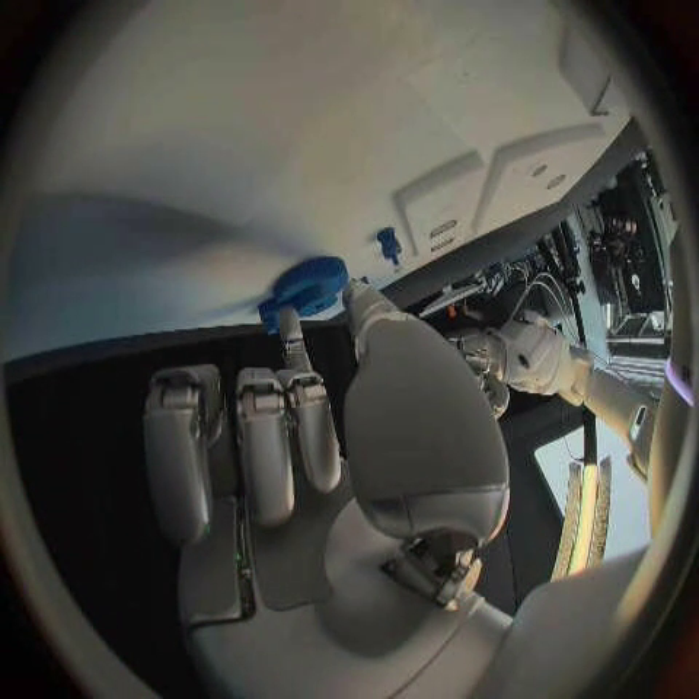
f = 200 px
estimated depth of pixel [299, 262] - 124 mm
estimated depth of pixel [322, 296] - 142 mm
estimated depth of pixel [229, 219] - 66 mm
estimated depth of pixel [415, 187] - 87 mm
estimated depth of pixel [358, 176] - 73 mm
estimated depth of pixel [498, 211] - 133 mm
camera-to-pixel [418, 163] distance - 72 mm
